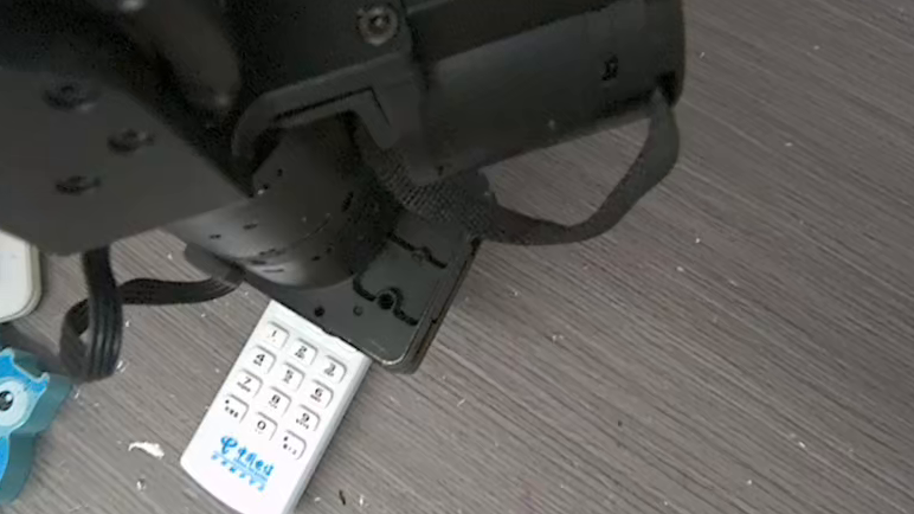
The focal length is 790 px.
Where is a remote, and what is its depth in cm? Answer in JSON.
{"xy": [272, 417], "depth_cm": 32.4}
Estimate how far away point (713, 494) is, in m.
0.313
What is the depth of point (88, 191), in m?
0.120
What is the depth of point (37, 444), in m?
0.352
